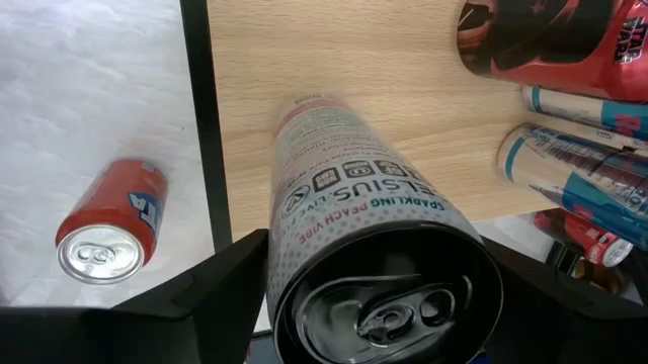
In camera coordinates, the spot at pixel x=468, y=109 has a depth of 25.0 cm.
The nearer to the camera, of the spot at pixel x=400, y=226 and the spot at pixel x=545, y=164, is the spot at pixel x=400, y=226.
Between the spot at pixel x=545, y=164 and the spot at pixel x=350, y=61, the distance is 16.2 cm.
The straight-line distance between the spot at pixel x=400, y=226 and the spot at pixel x=468, y=109 is 21.5 cm.
Of the spot at pixel x=99, y=25 and the spot at pixel x=350, y=61, the one nearer the lens is the spot at pixel x=350, y=61.
Measured from the camera, the spot at pixel x=253, y=109 is 19.8 cm away.
